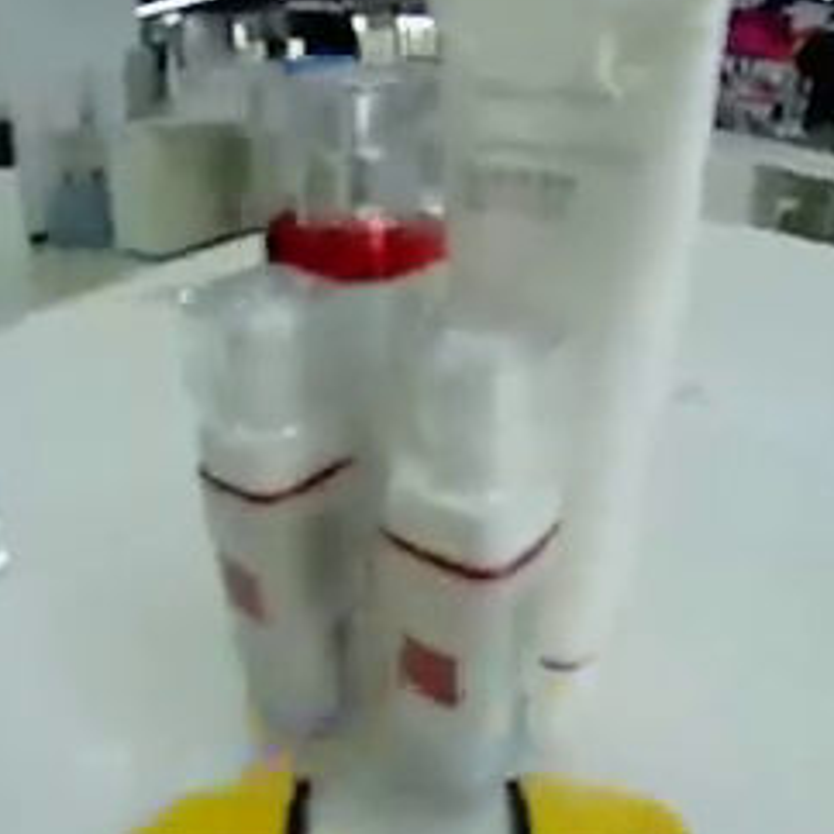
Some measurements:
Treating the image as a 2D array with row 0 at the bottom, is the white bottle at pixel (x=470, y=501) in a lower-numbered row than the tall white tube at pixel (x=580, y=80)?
yes
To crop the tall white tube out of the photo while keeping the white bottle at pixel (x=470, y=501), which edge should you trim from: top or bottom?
top
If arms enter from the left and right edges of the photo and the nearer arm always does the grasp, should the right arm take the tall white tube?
yes
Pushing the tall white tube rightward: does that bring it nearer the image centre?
no
